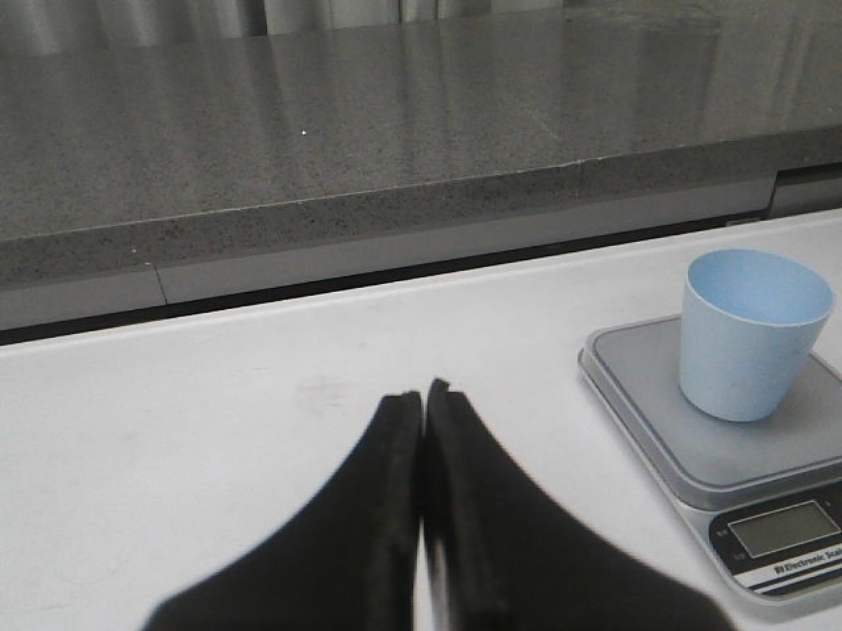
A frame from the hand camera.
[INFO] the cup at (758,308) end-to-end length: 10.0 centimeters
